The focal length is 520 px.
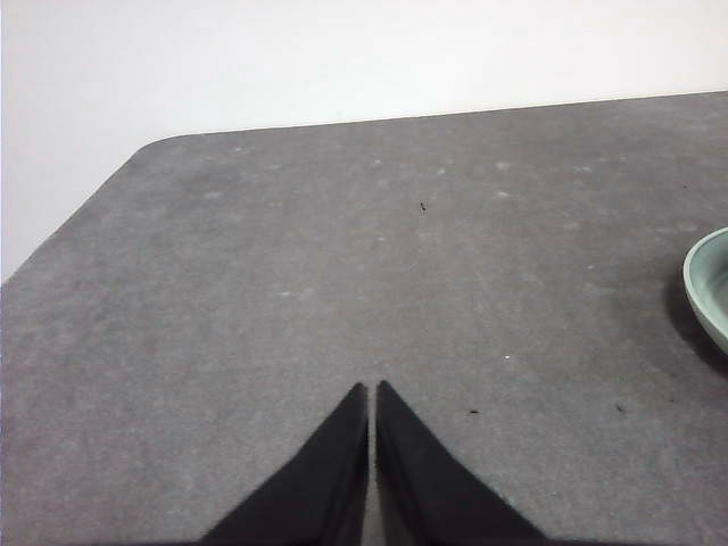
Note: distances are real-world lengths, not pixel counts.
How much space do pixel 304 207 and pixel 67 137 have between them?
41.4 cm

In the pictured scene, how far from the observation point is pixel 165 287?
38.4 centimetres

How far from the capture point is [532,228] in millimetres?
423

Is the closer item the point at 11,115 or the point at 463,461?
the point at 463,461

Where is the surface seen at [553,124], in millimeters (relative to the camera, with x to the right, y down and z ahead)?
(221, -183, 635)

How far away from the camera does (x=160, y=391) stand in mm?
294

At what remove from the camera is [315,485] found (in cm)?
7.9

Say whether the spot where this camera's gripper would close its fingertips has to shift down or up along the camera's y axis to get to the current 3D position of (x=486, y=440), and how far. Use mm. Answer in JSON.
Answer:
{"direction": "down", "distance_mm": 52}

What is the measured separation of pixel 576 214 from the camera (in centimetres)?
43.6

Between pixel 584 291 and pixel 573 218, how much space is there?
10.6 cm

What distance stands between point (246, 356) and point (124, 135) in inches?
20.18

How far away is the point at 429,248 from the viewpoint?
16.04 inches

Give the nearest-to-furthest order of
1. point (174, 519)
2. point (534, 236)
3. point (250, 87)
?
point (174, 519), point (534, 236), point (250, 87)

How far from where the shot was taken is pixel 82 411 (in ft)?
0.935

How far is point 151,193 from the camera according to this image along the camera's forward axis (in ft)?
1.778

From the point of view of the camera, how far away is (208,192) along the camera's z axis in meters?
0.533

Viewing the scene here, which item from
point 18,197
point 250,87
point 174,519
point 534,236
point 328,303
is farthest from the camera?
point 18,197

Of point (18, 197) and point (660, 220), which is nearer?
point (660, 220)

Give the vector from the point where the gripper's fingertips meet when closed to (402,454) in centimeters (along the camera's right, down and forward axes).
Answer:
(0.4, 0.1, -3.5)

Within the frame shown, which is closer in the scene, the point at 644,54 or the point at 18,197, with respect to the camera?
the point at 644,54

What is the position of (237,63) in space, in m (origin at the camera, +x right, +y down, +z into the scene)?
(-0.170, -0.265, 0.652)

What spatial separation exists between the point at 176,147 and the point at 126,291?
0.347 m

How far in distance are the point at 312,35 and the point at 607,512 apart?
602 mm

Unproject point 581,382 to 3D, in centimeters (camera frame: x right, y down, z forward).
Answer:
(11.2, 5.9, 27.8)

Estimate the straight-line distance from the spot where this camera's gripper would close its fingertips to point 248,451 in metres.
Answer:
0.157

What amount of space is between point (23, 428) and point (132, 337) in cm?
7.9

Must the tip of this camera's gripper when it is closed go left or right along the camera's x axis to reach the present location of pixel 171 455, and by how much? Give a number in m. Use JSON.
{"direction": "left", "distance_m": 0.100}
